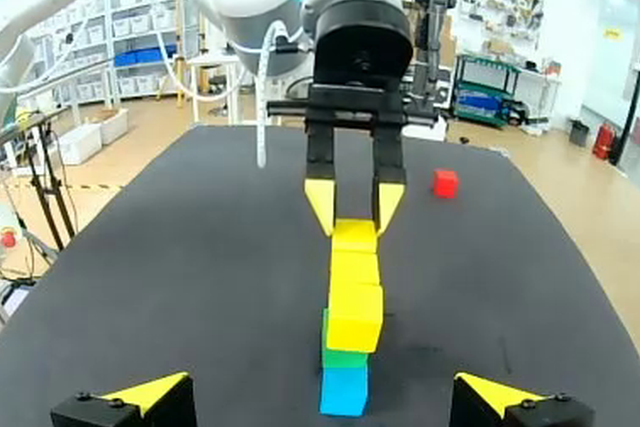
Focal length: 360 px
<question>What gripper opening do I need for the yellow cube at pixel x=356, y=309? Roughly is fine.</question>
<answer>Best guess: 3 centimeters.</answer>
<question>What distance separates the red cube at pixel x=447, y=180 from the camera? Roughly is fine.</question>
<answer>It's roughly 49 centimeters from the lens.</answer>
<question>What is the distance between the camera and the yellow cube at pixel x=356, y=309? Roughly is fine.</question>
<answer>I'd say 20 centimeters.</answer>
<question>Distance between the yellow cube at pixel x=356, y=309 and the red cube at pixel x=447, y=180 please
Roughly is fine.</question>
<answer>Around 35 centimeters, point to point.</answer>
